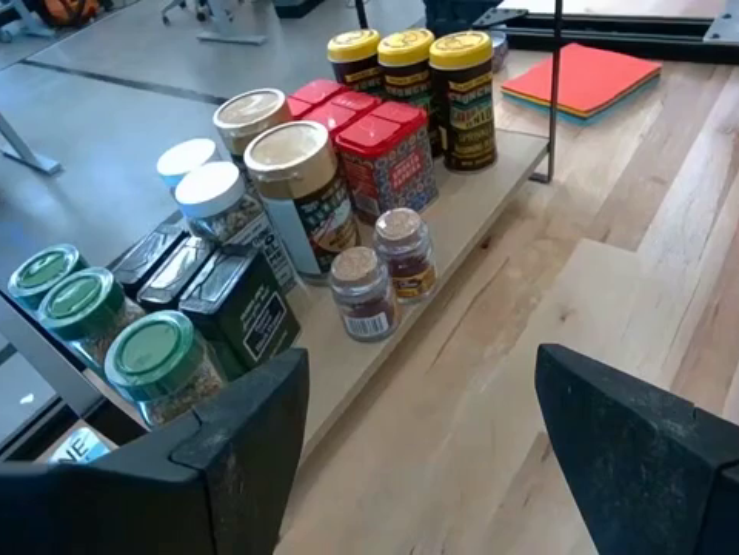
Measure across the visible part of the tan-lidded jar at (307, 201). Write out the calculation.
Physical size ~ 5.5 cm
Edge pixels: (270, 216), (345, 187)
Apparent size = sqrt((345 - 270)**2 + (216 - 187)**2) = 80 px
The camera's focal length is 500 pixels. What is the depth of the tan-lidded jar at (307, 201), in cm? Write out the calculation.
Distance from the camera = focal length * physical size / apparent size = 500 * 5.5 / 80 = 34.4 cm
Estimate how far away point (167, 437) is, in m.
0.065
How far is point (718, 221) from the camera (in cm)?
40.8
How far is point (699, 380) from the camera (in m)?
0.320
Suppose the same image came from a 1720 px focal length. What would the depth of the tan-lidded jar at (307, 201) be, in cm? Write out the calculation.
Distance from the camera = focal length * physical size / apparent size = 1720 * 5.5 / 80 = 118.2 cm
